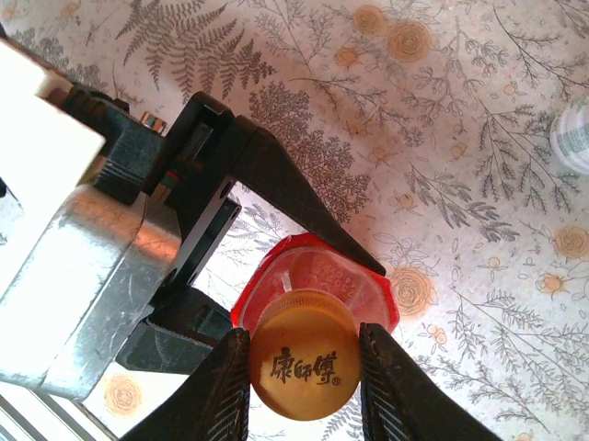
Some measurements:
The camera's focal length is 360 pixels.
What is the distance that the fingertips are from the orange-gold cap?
0.006 m.
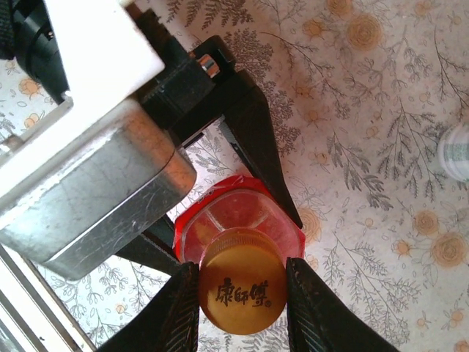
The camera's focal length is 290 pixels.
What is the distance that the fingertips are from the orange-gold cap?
0.006 m.
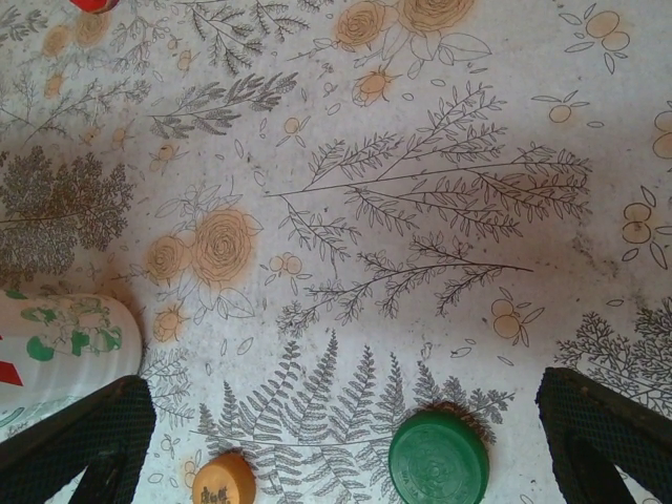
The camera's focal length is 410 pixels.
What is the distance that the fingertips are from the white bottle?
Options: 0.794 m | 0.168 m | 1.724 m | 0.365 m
0.168 m
